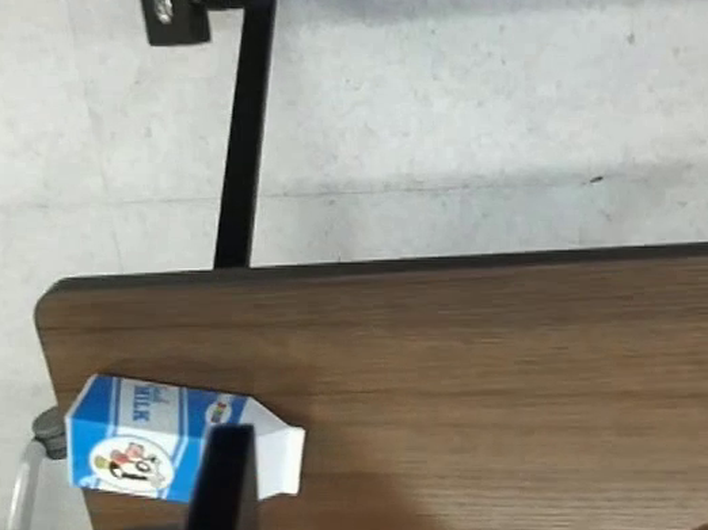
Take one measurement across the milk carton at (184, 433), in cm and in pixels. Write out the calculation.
True span ≈ 5.5 cm
Opposite edges: (173, 503), (191, 389)
Apparent span = √((191 − 173)² + (503 − 389)²) = 115 px
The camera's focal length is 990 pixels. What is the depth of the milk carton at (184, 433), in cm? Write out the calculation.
Depth = focal length × true span ÷ apparent span = 990 × 5.5 ÷ 115 = 47.3 cm
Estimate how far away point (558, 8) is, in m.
1.07
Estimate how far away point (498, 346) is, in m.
0.46
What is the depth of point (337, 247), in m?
1.23
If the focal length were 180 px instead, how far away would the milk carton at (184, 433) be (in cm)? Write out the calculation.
Depth = focal length × true span ÷ apparent span = 180 × 5.5 ÷ 115 = 8.6 cm
